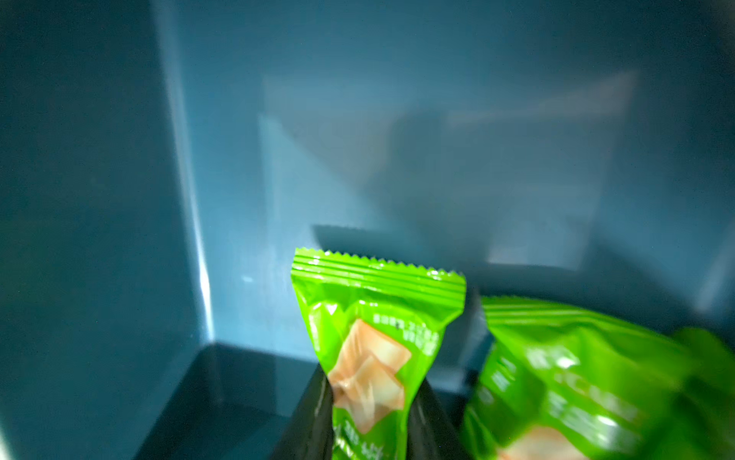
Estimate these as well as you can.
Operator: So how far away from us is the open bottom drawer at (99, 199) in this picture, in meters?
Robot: ~0.077m.
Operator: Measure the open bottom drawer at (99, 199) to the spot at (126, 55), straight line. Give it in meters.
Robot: ~0.042m.
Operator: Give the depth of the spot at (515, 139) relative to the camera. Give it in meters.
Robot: ~0.078m.
